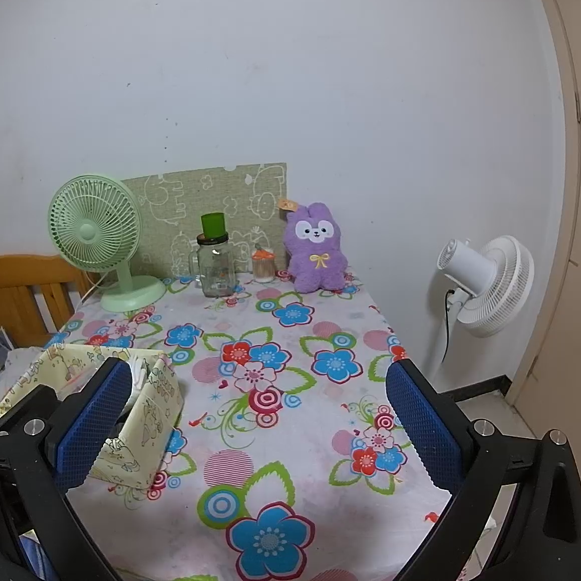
Question: If the image were flipped only top to bottom, which side of the green fan would the purple plush bunny be on, left or right?
Answer: Right.

Question: If a sheet were pulled sideways across the picture so it covered the green fan before the purple plush bunny, which side would it come from, right or left?
Answer: Left.

